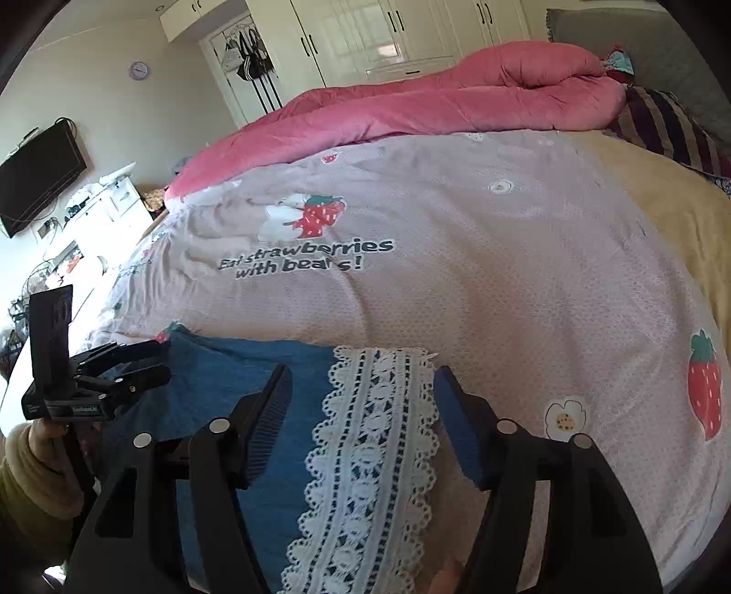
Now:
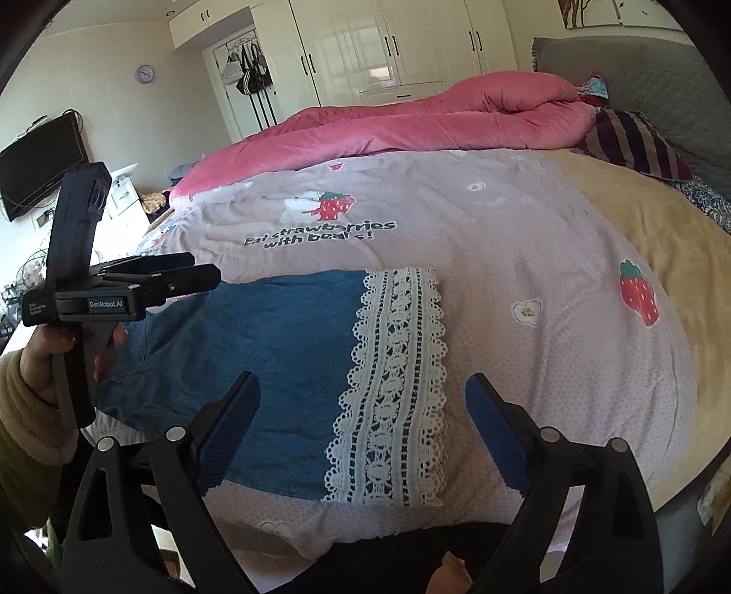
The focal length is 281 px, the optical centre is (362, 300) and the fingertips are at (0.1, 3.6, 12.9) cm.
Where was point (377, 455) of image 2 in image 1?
out of view
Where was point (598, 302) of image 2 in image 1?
[659, 402]
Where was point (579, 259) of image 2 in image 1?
[640, 317]
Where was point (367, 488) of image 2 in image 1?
out of view
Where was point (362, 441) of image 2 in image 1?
out of view
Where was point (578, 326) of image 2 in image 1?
[628, 448]
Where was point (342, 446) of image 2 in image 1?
out of view
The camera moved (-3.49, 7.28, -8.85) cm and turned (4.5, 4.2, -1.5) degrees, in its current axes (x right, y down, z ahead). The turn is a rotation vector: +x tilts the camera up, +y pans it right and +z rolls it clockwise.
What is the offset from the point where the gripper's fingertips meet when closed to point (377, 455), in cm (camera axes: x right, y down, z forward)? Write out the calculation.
In image 1: out of view, so can't triangulate
Depth by eye ≈ 14.0 cm
Right of the camera ≈ 0.8 cm
Down from the camera ≈ 8.6 cm
Offset = (right, down, depth) - fingertips = (0.8, 8.6, 14.0) - (0.1, 3.6, 12.9) = (0.7, 5.0, 1.1) cm
If I closed now, would that point be between the fingertips? no
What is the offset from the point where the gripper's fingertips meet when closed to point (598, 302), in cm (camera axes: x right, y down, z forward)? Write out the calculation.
In image 1: (659, 402)
Lens distortion: too large to triangulate
Depth by eye ≈ 18.3 cm
Right of the camera ≈ 20.8 cm
Down from the camera ≈ 0.2 cm
Offset = (right, down, depth) - fingertips = (20.8, 0.2, 18.3) - (0.1, 3.6, 12.9) = (20.7, -3.4, 5.4) cm
If I closed now, would that point be between the fingertips? no
